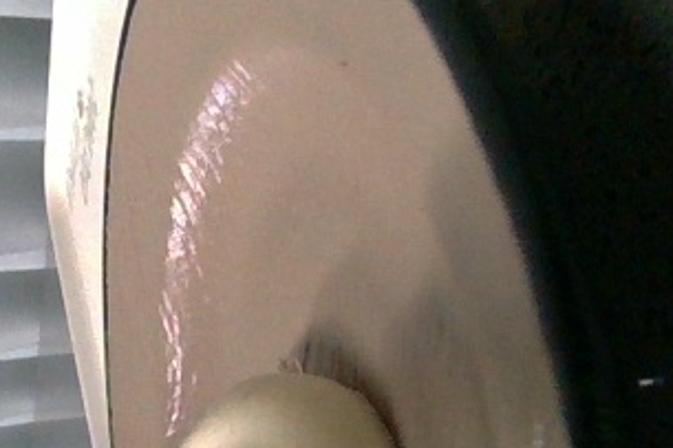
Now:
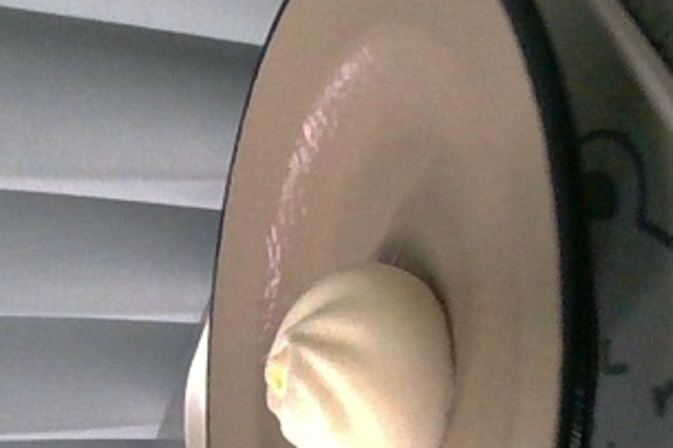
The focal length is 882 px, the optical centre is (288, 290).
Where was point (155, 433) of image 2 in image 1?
[38, 263]
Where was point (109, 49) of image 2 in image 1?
out of view
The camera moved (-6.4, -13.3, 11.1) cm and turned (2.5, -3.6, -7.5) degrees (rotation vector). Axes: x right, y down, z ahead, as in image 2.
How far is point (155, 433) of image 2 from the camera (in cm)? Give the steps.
Same point in image 1: (38, 263)
Lens distortion: small
Without the rotation = (38, 263) rotated by (-2.5, 3.6, 7.5) degrees = (100, 273)
Shift in y = 273 - 433 = -160 px
Pixels from centre = 273 - 290 = -17 px
Depth = (focal length · move down - pixels from centre · move ahead) / shift = (882 · (-13.3) - (-17) · 11.1) / (-160) = (-11730.6 - (-188.7)) / (-160) = -11541.9 / (-160) = 72.1 cm
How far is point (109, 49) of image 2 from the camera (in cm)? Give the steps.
Same point in image 1: out of view, so can't triangulate
Estimated depth ≈ 43.6 cm
